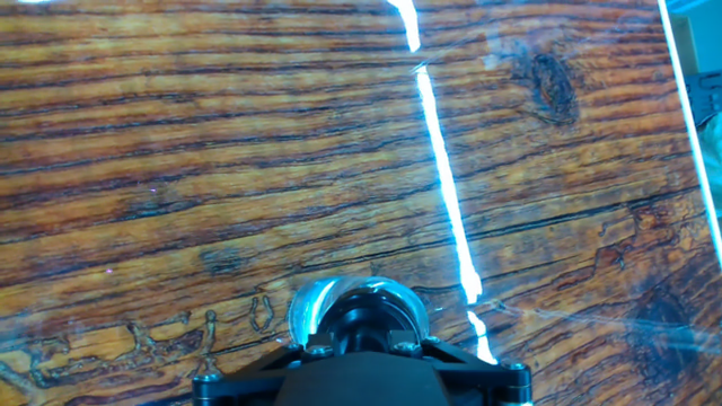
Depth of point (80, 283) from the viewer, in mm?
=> Roughly 335 millimeters.
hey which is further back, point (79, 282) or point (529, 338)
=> Point (529, 338).
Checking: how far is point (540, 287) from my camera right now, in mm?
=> Roughly 536 millimeters.
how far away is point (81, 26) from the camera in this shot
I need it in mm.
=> Roughly 350 millimeters.
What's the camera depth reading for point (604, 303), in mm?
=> Roughly 580 millimeters.
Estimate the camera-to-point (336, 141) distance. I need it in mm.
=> Roughly 437 millimeters.
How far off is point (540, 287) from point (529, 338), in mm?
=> Roughly 55 millimeters.
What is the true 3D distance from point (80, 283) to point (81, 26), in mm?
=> Roughly 175 millimeters.
